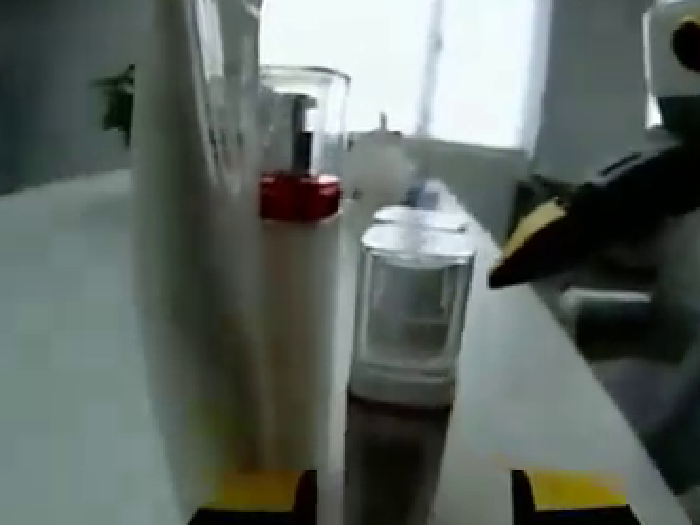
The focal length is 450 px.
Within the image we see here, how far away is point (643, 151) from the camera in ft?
0.585

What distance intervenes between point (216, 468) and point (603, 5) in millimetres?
2657

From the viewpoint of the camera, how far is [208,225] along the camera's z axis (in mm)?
86

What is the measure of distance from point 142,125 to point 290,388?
0.329 feet

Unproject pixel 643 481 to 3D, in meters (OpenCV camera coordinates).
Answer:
(0.150, 0.114, 0.175)

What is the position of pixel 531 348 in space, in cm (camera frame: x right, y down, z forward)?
(14.4, 6.8, 33.1)

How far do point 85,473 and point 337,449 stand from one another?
126 mm

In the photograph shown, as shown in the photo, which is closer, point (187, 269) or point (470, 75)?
point (187, 269)

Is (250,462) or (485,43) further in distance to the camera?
(485,43)

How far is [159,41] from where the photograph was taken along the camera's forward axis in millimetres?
67

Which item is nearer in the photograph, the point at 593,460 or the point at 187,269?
the point at 187,269

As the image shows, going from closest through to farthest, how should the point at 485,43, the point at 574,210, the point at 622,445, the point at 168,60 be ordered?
the point at 168,60, the point at 574,210, the point at 622,445, the point at 485,43

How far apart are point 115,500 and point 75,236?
0.524m

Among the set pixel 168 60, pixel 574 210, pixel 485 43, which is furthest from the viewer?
pixel 485 43

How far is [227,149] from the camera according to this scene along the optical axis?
0.302 feet

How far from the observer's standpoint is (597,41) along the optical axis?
1.914 meters

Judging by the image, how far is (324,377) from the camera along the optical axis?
0.162m

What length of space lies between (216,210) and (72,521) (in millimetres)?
154

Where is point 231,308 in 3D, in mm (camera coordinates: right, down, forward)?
(-27, 10, 98)

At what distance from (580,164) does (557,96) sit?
384mm

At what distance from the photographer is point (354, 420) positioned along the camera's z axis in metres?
0.113

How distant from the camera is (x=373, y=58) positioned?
7.081 ft

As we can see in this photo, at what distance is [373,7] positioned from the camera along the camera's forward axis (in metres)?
2.078
